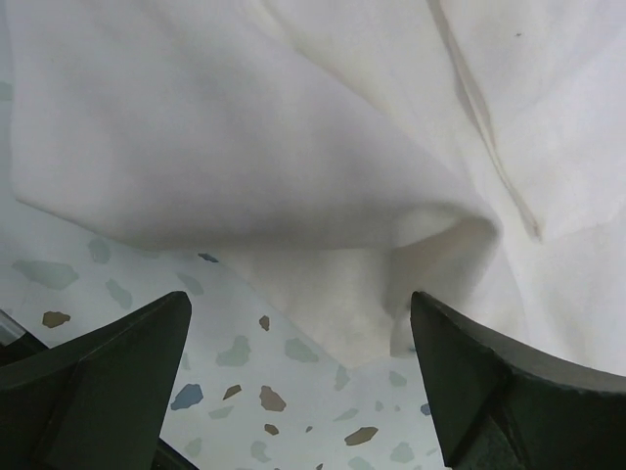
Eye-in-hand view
Which is the far one, the point at (x=285, y=146) or the point at (x=510, y=376)? Format: JSON
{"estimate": "point at (x=285, y=146)"}
how far between the point at (x=580, y=157) and the point at (x=437, y=133)
Give it in cm. Format: JSON
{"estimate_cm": 7}
Which has the lower depth value, the point at (x=184, y=285) or the point at (x=474, y=441)? Format: JSON
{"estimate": "point at (x=474, y=441)"}
Estimate the camera's range to the point at (x=437, y=133). Give it in cm. Format: JSON
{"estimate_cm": 15}
From this vantage point, how far off is the point at (x=437, y=23) (cm)? Format: JSON
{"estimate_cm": 14}
how far between the point at (x=437, y=23) and the point at (x=285, y=146)
Give it in cm. Format: JSON
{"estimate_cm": 7}
Estimate depth: the point at (x=580, y=157). Give it in cm. Format: JSON
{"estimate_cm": 17}
